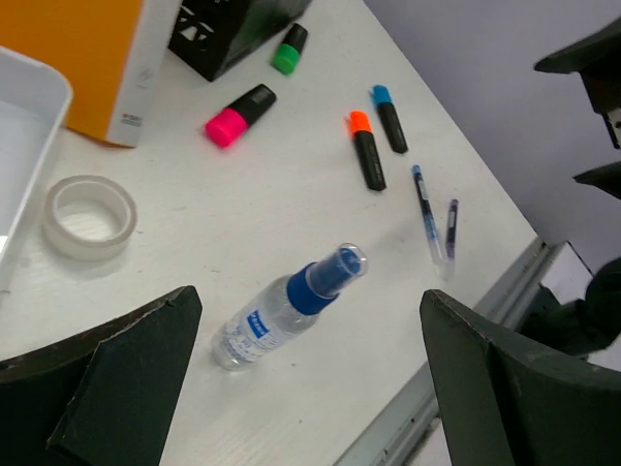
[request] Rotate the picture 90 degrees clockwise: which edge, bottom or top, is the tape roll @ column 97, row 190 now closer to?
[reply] Top.
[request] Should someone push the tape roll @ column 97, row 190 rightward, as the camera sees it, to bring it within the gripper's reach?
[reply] Yes.
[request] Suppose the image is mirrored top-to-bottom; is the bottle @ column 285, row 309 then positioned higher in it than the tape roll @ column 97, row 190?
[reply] Yes.
